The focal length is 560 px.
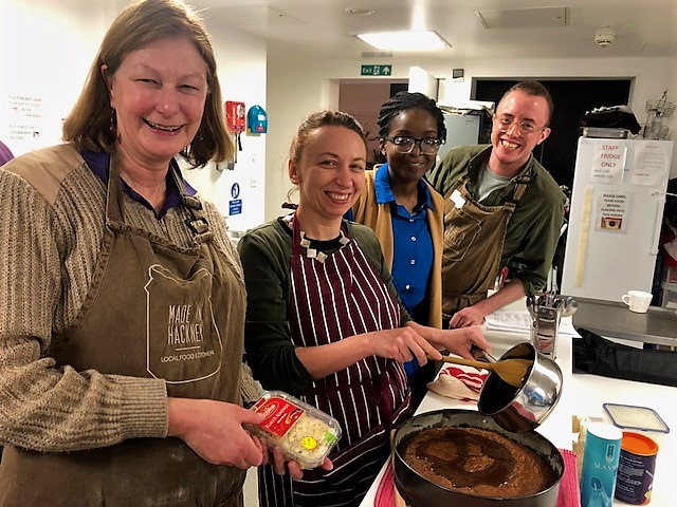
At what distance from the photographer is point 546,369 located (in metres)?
1.07

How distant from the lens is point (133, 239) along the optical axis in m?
0.89

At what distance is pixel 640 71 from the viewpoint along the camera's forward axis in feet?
15.9

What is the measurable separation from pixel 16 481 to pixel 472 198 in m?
1.80

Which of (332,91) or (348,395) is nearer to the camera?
(348,395)

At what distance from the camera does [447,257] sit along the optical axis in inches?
87.7

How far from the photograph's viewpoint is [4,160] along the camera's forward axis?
1.70 m

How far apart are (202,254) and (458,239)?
141 cm

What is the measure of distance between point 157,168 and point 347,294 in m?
0.51

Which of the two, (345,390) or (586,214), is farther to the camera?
(586,214)

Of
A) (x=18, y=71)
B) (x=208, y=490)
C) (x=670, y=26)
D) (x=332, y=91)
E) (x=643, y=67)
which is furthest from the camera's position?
(x=332, y=91)

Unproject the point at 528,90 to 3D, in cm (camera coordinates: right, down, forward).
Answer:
(70, -61, 206)

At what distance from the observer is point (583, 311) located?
8.03 ft

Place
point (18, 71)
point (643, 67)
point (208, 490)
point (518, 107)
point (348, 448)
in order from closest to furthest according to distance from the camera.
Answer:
point (208, 490)
point (348, 448)
point (518, 107)
point (18, 71)
point (643, 67)

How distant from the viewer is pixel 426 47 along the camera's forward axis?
15.3ft

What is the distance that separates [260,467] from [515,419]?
56 cm

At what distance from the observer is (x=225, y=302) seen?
102 cm

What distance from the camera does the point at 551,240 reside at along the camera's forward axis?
2.15 meters

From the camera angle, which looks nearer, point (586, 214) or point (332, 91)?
point (586, 214)

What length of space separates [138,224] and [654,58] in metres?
5.19

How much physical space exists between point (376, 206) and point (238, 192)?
2780 mm

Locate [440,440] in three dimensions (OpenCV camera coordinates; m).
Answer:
(0.19, 0.35, 1.04)

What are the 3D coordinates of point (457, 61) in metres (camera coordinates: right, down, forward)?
(1.15, -1.85, 5.36)
